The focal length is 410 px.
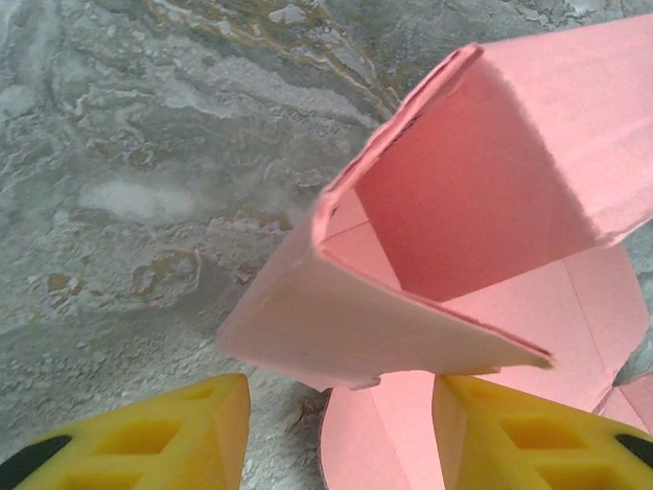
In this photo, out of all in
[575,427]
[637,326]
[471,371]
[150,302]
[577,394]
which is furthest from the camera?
[637,326]

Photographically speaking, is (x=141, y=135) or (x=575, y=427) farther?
(x=141, y=135)

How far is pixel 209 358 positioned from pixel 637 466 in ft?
0.377

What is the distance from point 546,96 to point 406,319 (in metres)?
0.045

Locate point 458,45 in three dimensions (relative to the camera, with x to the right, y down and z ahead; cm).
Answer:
(6.9, -10.4, 21.0)

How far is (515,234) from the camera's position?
7.5cm

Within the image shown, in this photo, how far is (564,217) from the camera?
0.065m

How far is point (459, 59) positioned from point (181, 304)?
10.9 cm

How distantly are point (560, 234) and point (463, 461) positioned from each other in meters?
0.043

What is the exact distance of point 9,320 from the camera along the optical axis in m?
0.114

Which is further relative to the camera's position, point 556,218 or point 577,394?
point 577,394

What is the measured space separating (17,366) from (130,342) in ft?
0.093

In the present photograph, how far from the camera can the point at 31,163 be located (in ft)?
0.398

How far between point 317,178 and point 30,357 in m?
0.109

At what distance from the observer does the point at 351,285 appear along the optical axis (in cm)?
6.2

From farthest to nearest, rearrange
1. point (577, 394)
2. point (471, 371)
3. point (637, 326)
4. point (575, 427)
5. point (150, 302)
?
point (637, 326)
point (577, 394)
point (150, 302)
point (471, 371)
point (575, 427)

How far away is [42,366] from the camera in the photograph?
0.380 ft

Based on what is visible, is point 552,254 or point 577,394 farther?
point 577,394

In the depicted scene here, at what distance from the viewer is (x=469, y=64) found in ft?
0.221

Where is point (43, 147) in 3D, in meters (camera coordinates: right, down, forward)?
(-0.085, -0.029, 0.123)

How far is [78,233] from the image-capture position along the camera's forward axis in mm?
124

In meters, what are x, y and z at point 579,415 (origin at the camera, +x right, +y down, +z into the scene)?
(0.043, 0.029, 0.068)

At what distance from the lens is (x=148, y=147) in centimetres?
13.6
